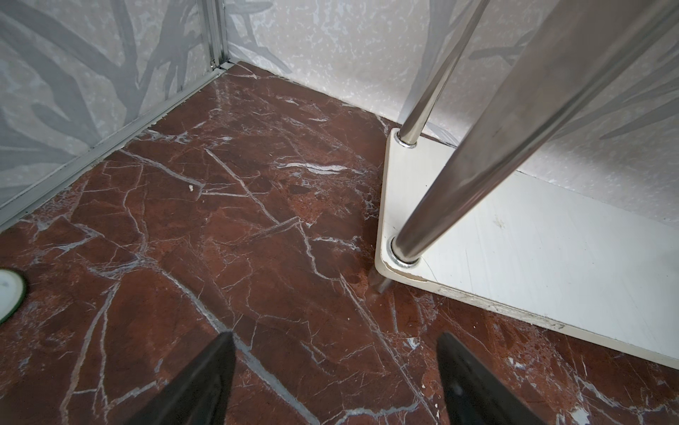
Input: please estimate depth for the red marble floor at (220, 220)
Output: ~25.4 cm
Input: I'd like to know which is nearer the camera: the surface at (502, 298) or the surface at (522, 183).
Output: the surface at (502, 298)
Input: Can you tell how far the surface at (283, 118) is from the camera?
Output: ~38.0 cm
